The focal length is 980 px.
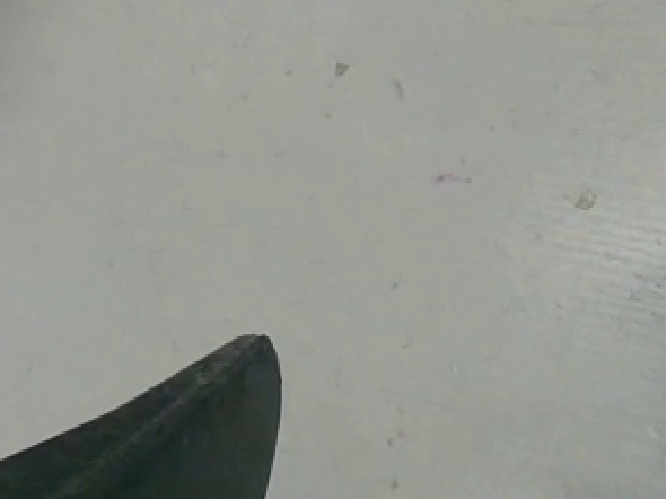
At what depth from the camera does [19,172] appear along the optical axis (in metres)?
0.385

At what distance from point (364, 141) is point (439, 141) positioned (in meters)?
0.026

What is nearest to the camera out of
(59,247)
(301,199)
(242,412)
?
(242,412)

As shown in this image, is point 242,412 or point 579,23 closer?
point 242,412

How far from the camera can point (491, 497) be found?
23.9 cm

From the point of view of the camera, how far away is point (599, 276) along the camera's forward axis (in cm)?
23.2

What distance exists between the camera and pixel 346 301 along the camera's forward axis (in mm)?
279

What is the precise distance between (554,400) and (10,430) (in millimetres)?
205

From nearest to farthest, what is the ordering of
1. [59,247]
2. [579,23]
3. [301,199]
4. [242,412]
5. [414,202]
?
[242,412]
[579,23]
[414,202]
[301,199]
[59,247]

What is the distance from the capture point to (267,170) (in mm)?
308

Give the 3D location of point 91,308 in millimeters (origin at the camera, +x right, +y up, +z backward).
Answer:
(-77, -19, -345)

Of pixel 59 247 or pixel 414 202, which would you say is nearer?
pixel 414 202

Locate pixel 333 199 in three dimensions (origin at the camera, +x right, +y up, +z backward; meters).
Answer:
(0.001, 0.014, -0.289)

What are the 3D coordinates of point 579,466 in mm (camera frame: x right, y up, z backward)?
(58, -51, -226)

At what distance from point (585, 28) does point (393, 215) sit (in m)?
0.073

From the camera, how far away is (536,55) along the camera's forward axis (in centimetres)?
25.6

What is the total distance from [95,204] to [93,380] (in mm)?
60

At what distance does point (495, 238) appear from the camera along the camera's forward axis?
0.829 feet

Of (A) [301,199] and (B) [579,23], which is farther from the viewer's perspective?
(A) [301,199]

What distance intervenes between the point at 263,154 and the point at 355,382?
81 millimetres

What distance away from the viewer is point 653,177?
0.746 feet

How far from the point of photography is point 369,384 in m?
0.269

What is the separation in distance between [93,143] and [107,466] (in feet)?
0.906
